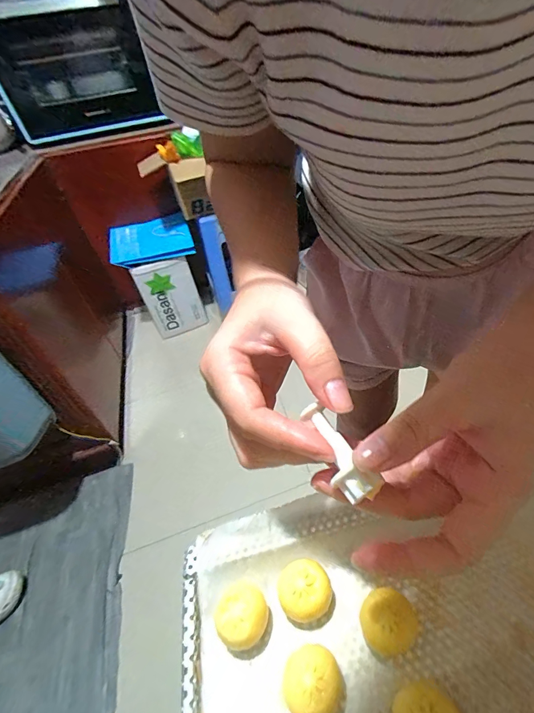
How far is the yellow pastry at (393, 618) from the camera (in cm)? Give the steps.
Endpoints: (388, 587), (388, 659)
Physical size ≈ 3.7 cm
Size in the image = 659 - 587 = 72 px
Focal length ≈ 360 px
Distance from the camera = focal length × physical size / size in the image = 360 × 3.7 / 72 = 18.5 cm
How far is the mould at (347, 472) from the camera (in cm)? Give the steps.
Endpoints: (300, 414), (372, 499)
Physical size ≈ 5.3 cm
Size in the image = √((372 - 300)² + (499 - 414)²) = 111 px
Distance from the camera = focal length × physical size / size in the image = 360 × 5.3 / 111 = 17.2 cm
